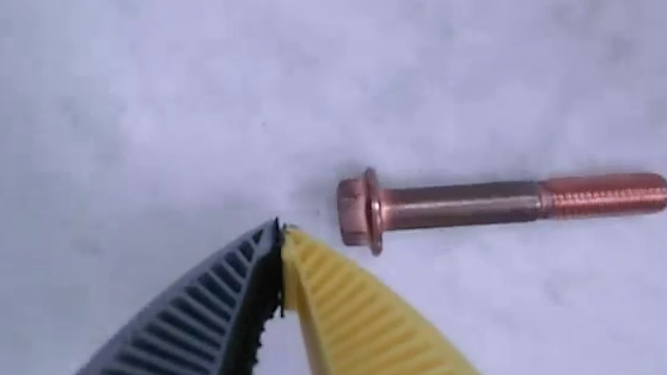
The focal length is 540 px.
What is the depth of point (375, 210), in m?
0.126
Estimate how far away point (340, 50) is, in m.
0.125
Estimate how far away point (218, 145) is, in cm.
13.5
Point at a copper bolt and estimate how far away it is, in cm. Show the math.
Location: (499, 204)
Endpoints: (338, 211), (619, 215)
Span in the image = sqrt((619 - 338)**2 + (215 - 211)**2) = 281 px
Real span ~ 6.6 cm
Distance from the camera = focal length * real span / span in the image = 540 * 6.6 / 281 = 12.7 cm
